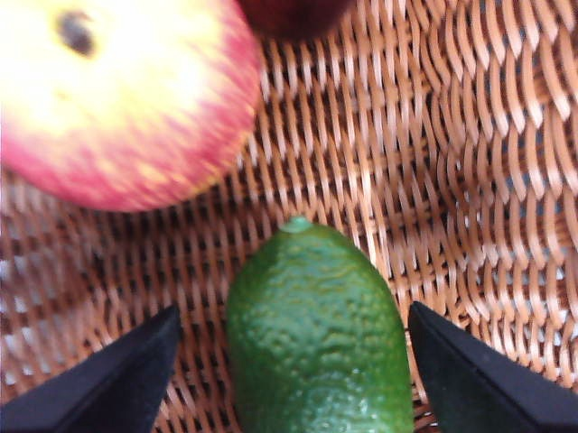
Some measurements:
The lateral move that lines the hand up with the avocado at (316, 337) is 0.4 centimeters right.
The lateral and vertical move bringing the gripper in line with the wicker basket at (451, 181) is 5.7 centimeters right and 2.9 centimeters up.
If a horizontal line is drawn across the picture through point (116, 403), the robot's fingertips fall above it.
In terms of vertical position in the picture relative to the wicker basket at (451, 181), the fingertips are further down.
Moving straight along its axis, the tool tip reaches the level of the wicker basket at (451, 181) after 4.4 centimeters.
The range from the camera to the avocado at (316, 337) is 10.4 centimeters.
